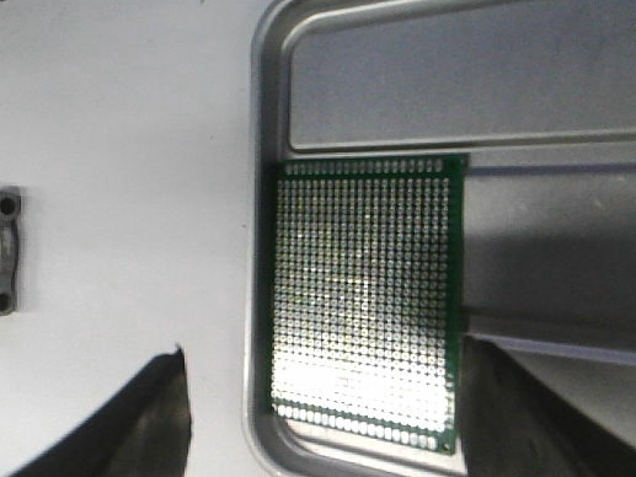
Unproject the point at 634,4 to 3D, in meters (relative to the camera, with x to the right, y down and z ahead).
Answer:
(0.072, -0.053, 0.139)

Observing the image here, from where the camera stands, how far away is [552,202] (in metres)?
0.148

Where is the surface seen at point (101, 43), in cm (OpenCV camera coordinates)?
(-8.3, -7.5, 23.2)

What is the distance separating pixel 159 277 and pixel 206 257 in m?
0.023

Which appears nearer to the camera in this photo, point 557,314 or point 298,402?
point 557,314

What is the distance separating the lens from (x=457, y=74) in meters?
0.160

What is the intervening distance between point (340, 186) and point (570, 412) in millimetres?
102

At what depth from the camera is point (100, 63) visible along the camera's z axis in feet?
0.764

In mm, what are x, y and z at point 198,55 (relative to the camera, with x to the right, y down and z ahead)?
(-41, -63, 208)

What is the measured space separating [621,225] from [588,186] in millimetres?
12

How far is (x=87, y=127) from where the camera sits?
0.237 meters

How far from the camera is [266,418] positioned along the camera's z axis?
0.189 meters

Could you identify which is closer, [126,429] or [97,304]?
[126,429]

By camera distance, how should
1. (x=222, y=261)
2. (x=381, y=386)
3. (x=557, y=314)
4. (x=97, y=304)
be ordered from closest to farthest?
(x=557, y=314) < (x=381, y=386) < (x=222, y=261) < (x=97, y=304)

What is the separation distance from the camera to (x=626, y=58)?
14.0cm

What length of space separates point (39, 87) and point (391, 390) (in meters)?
0.190

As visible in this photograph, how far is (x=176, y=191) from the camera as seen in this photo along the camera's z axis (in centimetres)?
21.3

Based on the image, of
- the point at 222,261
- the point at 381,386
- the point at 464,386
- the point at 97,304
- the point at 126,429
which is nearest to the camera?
the point at 126,429

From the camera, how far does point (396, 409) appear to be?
169 millimetres

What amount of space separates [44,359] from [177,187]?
10.0cm

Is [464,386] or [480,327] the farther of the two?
[480,327]

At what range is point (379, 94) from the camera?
17.1 cm

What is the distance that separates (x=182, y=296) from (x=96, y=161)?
0.067 metres
